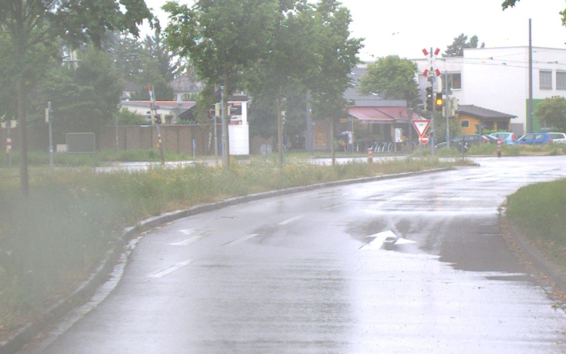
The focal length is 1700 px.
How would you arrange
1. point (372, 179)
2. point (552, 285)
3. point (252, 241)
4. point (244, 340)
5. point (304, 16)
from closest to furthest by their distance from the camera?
1. point (244, 340)
2. point (552, 285)
3. point (252, 241)
4. point (304, 16)
5. point (372, 179)

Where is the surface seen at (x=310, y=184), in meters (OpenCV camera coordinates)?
(0.73, 0.20, 46.41)

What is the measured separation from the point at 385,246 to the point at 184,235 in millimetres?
3366

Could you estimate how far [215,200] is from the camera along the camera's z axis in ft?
115

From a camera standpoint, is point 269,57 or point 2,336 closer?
point 2,336

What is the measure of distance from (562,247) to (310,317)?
8.55 metres

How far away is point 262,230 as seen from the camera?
27142mm

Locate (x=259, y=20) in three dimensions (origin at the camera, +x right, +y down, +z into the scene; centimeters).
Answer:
(-60, -399, 4340)

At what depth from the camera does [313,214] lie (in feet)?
106

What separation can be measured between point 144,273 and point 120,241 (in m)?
1.91

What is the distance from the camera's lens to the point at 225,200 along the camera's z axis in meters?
35.3

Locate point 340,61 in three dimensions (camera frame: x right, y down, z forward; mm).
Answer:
(1907, -3805, 56464)

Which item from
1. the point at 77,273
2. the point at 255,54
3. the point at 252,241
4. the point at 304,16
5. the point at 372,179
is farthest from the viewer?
the point at 372,179

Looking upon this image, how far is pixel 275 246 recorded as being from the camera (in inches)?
930

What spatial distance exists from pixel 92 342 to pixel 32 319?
599 mm

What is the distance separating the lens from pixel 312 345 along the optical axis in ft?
41.3

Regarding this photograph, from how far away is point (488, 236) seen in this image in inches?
1066

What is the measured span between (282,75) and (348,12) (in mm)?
7391

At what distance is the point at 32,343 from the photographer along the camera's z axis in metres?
12.0

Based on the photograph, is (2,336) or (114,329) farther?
(114,329)

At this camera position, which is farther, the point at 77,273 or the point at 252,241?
the point at 252,241

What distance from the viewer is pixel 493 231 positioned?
28118 millimetres

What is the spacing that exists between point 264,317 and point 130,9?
382 inches
